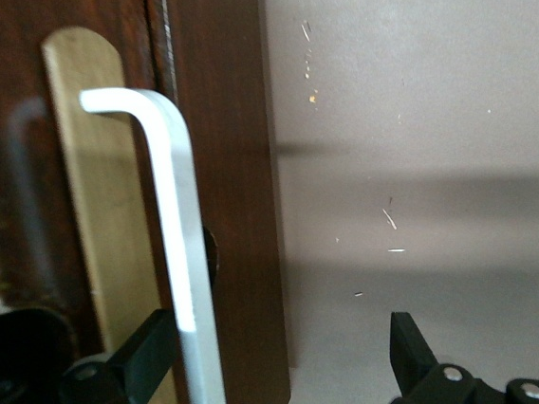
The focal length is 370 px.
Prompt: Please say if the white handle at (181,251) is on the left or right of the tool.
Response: Left.

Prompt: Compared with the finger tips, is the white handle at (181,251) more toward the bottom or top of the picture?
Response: Top.

